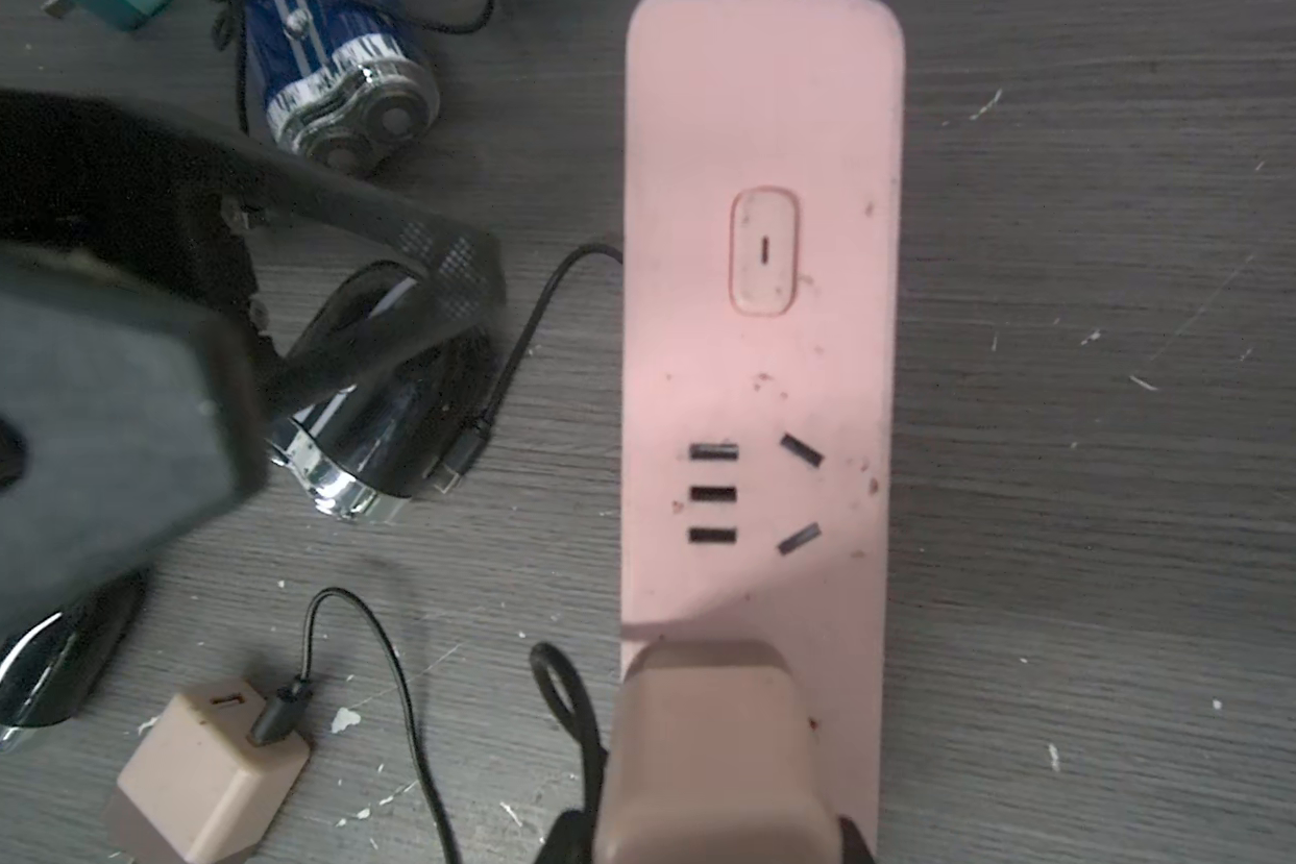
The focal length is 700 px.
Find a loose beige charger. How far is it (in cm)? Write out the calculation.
Pixel: (206, 786)
Opposite edges: (141, 742), (267, 830)
Span in pixels = √((267 - 141)² + (830 - 742)²) = 154 px
Actual span ≈ 4.6 cm
Depth = focal length · actual span / span in pixels = 700 · 4.6 / 154 = 20.9 cm
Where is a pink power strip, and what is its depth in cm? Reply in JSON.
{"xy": [762, 361], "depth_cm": 10.5}
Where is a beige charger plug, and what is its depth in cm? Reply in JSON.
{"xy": [705, 741], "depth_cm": 8.0}
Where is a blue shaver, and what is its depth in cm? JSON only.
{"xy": [337, 65], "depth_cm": 21.8}
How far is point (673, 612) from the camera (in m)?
0.107
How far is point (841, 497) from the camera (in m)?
0.107
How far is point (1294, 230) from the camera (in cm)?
18.8
